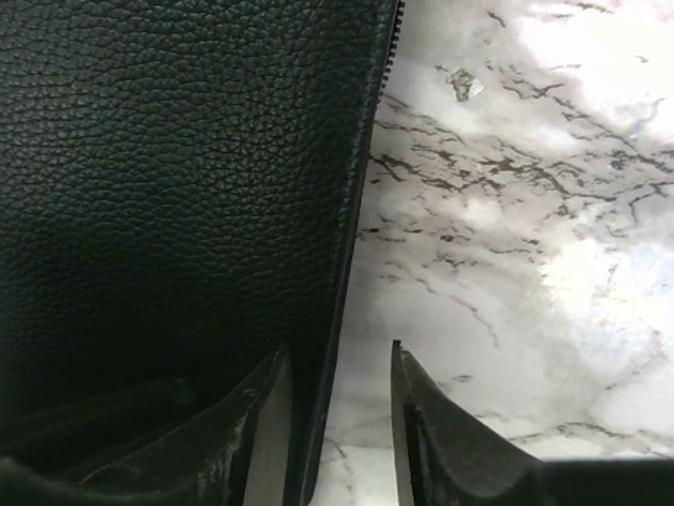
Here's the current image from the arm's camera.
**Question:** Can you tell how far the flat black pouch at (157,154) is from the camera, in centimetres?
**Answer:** Roughly 13.5 cm

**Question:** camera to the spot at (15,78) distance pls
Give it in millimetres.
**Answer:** Roughly 136 mm

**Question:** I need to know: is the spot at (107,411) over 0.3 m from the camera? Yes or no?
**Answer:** No

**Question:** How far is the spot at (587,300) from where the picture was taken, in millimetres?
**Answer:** Roughly 148 mm

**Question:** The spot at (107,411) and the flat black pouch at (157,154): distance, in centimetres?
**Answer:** Roughly 6.1 cm

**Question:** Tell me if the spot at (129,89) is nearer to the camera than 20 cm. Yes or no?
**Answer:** Yes

